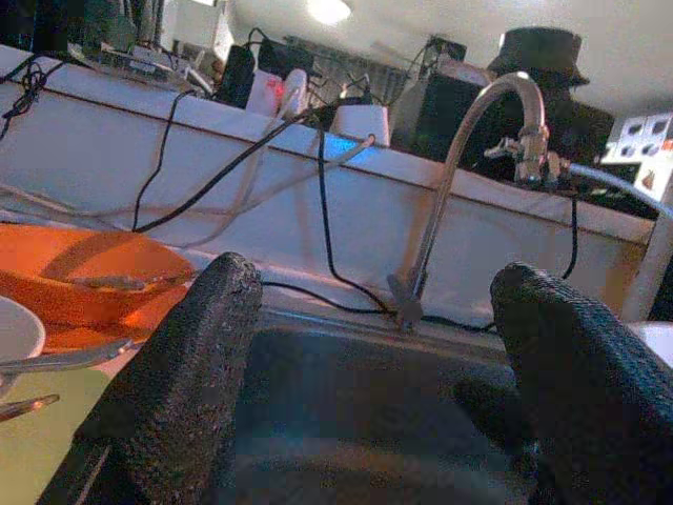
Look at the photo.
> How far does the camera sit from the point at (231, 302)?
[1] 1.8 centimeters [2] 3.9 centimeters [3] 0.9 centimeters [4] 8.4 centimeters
4
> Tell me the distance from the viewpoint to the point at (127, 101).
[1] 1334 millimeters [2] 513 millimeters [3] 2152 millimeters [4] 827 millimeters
2
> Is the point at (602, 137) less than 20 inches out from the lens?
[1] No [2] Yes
1
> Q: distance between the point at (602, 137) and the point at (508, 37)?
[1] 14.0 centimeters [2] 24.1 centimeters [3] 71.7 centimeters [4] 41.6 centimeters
2
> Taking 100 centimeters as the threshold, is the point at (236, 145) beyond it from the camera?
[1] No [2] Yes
1
